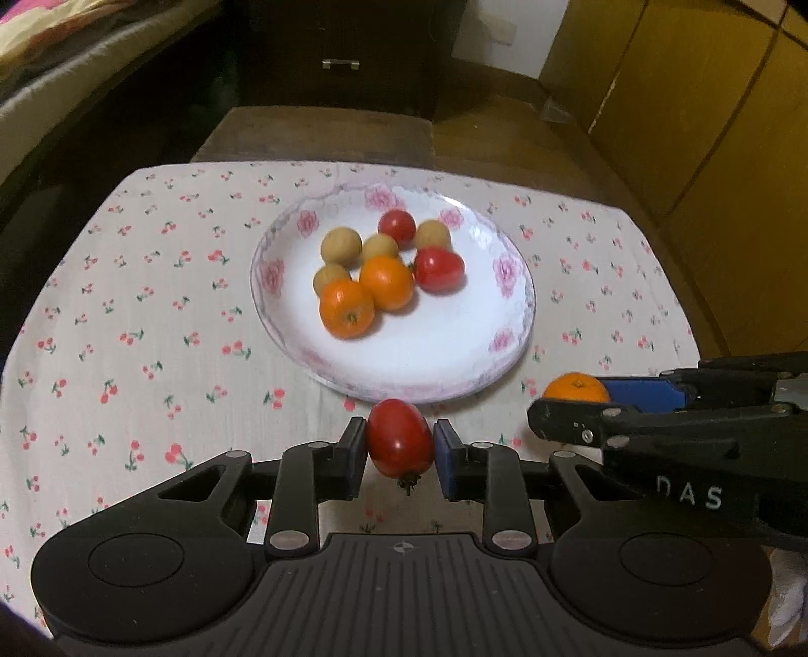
For the cherry-print cloth and the red tomato, whose distance to the camera is larger? The cherry-print cloth.
How wide is the red tomato from the gripper's point of view? 1.3 in.
How far does the red tomato at [399, 437] sit from the cherry-print cloth at [125, 313]? 8.6 in.
